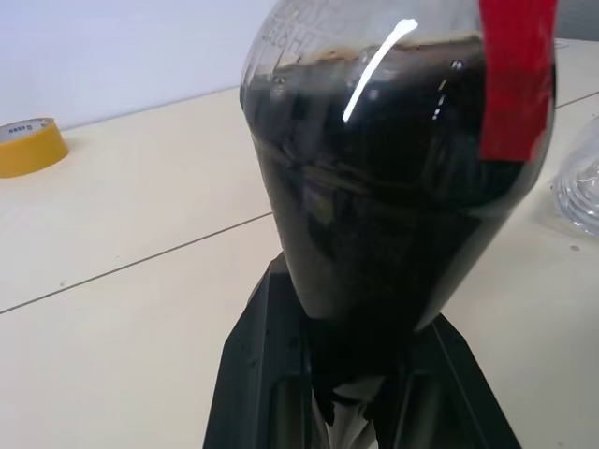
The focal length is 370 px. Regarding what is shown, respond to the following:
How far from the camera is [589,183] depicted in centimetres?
24.0

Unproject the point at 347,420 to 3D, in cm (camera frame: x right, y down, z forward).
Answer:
(1.0, 3.8, 7.2)

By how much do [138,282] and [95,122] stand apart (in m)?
0.41

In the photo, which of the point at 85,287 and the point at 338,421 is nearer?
the point at 338,421

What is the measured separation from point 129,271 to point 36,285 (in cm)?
6.3

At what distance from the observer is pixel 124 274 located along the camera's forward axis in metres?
0.25

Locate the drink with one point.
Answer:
(393, 207)

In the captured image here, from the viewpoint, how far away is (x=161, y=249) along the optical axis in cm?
26.5

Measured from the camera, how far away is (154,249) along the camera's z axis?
0.27 meters

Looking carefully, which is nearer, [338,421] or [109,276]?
[338,421]

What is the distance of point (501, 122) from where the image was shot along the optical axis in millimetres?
52

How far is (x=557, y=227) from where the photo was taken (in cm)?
23.7

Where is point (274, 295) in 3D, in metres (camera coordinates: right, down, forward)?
(-0.005, 0.013, 0.070)

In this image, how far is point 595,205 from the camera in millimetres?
231

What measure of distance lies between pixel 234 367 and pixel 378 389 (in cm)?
2.7

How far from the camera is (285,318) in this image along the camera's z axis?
2.55 inches
